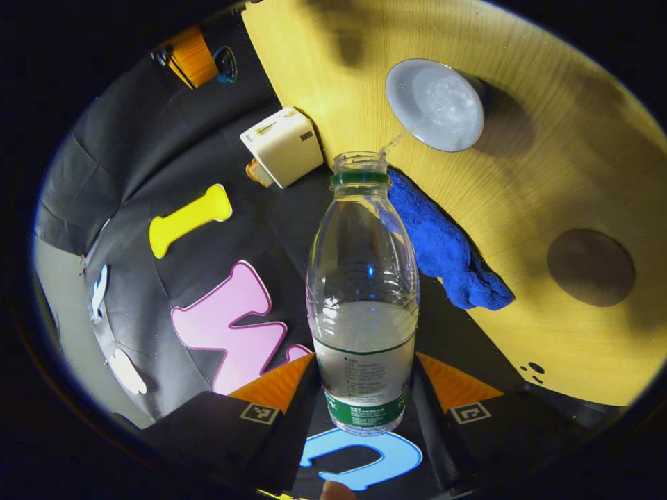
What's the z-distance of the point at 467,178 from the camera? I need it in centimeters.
19.3 cm

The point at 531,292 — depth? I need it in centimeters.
19.0 cm

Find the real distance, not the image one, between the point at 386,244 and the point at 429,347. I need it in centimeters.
42.8 cm

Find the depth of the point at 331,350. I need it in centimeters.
9.9 cm

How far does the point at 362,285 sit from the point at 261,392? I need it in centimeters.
7.8 cm

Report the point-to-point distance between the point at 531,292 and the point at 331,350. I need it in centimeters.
25.7 cm

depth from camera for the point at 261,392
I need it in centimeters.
8.2 cm

